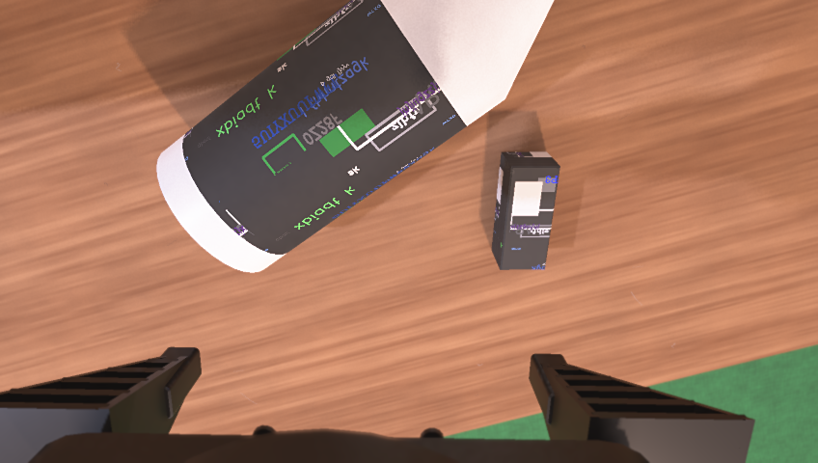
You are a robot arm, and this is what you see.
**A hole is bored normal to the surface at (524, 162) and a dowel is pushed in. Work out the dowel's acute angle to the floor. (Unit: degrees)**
2 deg.

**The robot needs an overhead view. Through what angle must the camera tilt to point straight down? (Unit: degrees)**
26 deg.

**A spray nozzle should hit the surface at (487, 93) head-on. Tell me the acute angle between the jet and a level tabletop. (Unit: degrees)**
50 deg.

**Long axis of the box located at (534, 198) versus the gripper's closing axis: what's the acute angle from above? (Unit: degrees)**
90 deg.

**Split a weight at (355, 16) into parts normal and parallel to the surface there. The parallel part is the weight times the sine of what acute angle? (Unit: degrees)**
58 deg.

